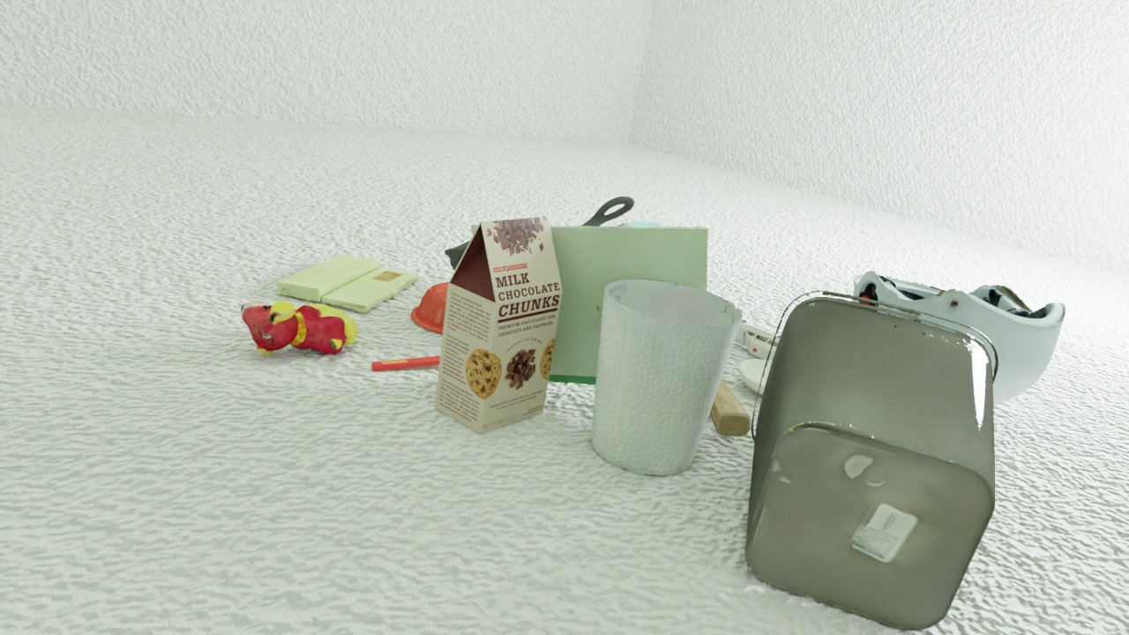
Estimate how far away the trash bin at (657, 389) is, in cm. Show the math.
Opposite edges: (666, 282), (666, 476)
Actual size ≈ 19.1 cm
Size in the image = 476 − 282 = 194 px
Focal length ≈ 810 px
Depth = focal length × actual size / size in the image = 810 × 19.1 / 194 = 79.7 cm
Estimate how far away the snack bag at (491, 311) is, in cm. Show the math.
Opposite edges: (510, 219), (485, 432)
Actual size ≈ 21.7 cm
Size in the image = √((510 − 485)² + (432 − 219)²) = 214 px
Depth = focal length × actual size / size in the image = 810 × 21.7 / 214 = 82.1 cm
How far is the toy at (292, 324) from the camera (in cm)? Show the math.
Opposite edges: (247, 328), (357, 326)
Actual size ≈ 12.4 cm
Size in the image = √((357 − 247)² + (328 − 326)²) = 110 px
Depth = focal length × actual size / size in the image = 810 × 12.4 / 110 = 91.3 cm
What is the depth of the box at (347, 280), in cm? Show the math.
Opposite edges: (277, 289), (417, 275)
Actual size ≈ 20.2 cm
Size in the image = √((417 − 277)² + (289 − 275)²) = 141 px
Depth = focal length × actual size / size in the image = 810 × 20.2 / 141 = 116.0 cm
